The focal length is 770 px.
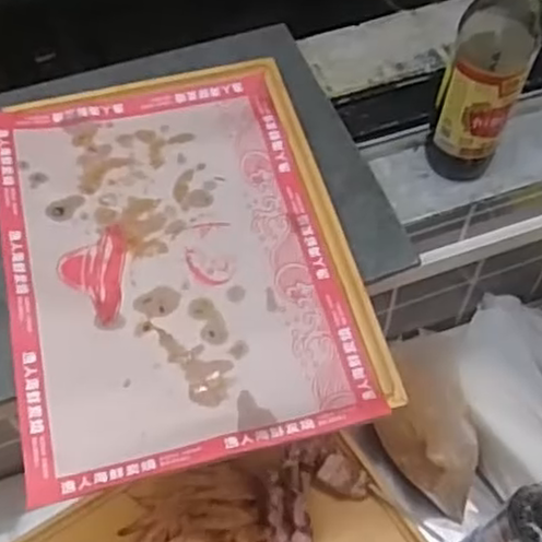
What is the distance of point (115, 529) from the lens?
2.394ft

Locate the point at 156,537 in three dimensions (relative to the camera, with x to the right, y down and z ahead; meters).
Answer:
(-0.109, 0.253, 0.725)

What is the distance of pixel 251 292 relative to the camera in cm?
60.8

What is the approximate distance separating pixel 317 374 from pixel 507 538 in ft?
0.85

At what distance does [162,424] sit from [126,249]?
0.16 meters

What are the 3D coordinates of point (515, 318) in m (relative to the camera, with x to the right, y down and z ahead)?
(0.224, 0.044, 0.710)

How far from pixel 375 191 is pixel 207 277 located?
0.17m

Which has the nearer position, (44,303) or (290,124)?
(44,303)

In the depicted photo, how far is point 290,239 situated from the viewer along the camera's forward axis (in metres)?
0.64

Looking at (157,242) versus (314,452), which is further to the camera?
(314,452)

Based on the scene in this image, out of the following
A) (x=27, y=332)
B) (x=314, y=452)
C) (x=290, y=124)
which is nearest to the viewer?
(x=27, y=332)

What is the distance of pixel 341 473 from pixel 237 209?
299mm

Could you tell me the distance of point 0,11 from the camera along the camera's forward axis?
160.9 cm

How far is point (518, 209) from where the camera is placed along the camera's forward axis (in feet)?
2.40

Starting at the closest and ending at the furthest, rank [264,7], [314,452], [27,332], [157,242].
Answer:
1. [27,332]
2. [157,242]
3. [314,452]
4. [264,7]

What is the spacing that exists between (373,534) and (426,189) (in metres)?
0.34

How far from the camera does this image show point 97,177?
66.6cm

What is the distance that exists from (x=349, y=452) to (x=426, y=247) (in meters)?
0.23

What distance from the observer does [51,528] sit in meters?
0.74

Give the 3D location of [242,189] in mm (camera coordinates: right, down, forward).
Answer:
(-25, -70, 664)

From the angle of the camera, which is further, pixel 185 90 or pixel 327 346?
pixel 185 90

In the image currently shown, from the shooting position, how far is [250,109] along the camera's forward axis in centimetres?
70.9

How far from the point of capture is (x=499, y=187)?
705mm
